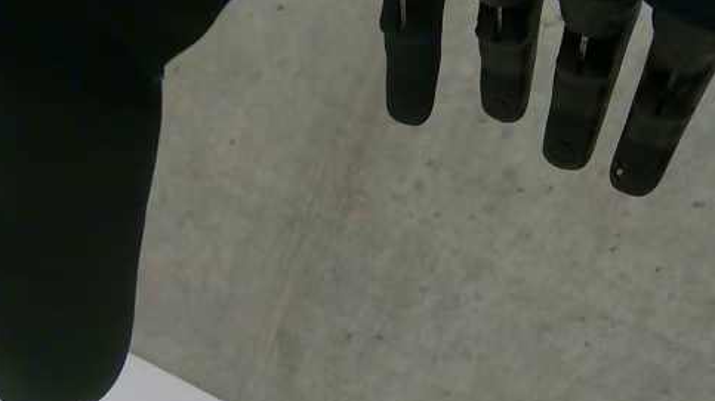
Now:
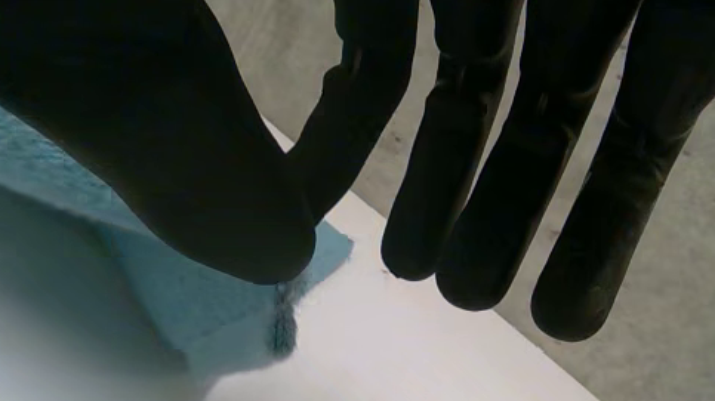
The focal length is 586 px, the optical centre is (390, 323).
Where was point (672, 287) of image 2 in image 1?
out of view
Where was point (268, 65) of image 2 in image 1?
[280, 389]
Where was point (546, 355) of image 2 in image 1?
out of view
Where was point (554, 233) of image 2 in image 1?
out of view
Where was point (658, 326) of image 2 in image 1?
out of view
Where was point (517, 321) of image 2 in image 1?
out of view
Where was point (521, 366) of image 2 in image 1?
out of view
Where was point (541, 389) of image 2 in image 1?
out of view
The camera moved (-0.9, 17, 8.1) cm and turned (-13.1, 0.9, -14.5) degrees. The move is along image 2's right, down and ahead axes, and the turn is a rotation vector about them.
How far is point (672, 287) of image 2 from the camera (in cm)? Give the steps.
Match in image 1: out of view, so can't triangulate
Estimated depth ~ 60.7 cm
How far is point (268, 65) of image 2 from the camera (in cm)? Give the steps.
Match in image 1: (280, 389)
Lens distortion: small
With the camera's turn undone = (280, 389) rotated by (13.1, -0.9, 14.5) degrees = (274, 225)
Disparity in y = 225 - 65 = 160 px
Pixels from centre = 225 - 323 = -98 px
Depth = (focal length * move down - pixels from centre * move ahead) / disparity = (586 * 17 - (-98) * 8.1) / 160 = (9962 - (-793.8)) / 160 = 10755.8 / 160 = 67.2 cm
